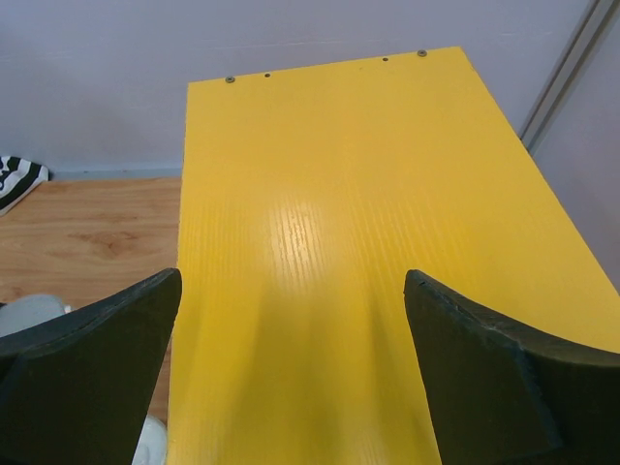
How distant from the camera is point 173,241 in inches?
25.60

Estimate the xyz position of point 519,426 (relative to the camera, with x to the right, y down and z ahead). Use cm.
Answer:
(4.0, 3.7, 7.0)

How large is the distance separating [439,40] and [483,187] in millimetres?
386

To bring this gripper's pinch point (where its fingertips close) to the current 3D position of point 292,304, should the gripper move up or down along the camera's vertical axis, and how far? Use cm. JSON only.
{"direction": "down", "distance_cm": 2.1}

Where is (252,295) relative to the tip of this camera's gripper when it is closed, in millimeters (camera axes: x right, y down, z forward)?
(-24, 17, 61)

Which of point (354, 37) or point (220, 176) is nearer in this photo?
point (220, 176)

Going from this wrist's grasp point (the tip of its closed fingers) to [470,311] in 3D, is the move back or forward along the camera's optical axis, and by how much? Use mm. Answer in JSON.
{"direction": "back", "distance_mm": 49}

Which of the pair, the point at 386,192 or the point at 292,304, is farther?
the point at 386,192

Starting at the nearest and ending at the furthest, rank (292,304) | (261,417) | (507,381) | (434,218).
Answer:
1. (507,381)
2. (261,417)
3. (292,304)
4. (434,218)

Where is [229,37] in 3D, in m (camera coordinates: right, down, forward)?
(-0.111, -0.275, 0.534)

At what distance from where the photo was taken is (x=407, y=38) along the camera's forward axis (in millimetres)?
531

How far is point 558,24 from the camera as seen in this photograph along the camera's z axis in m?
0.51

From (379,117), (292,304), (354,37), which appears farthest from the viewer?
(354,37)

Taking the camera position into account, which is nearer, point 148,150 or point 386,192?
point 386,192

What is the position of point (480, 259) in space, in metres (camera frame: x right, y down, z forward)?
(0.099, 0.017, 0.214)

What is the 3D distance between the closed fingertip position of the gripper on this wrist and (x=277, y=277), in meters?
0.07

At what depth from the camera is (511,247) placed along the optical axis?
0.22 m

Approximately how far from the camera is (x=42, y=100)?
0.63 meters

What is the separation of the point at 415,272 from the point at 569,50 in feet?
1.88

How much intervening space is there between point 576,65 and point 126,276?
75.4 centimetres

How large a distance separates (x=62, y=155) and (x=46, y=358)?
0.82 m

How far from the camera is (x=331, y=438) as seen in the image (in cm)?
16.9

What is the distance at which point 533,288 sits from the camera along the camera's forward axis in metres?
0.20

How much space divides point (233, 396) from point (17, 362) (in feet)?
0.42

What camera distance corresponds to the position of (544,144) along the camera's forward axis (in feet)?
2.07

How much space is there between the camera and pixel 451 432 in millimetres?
103
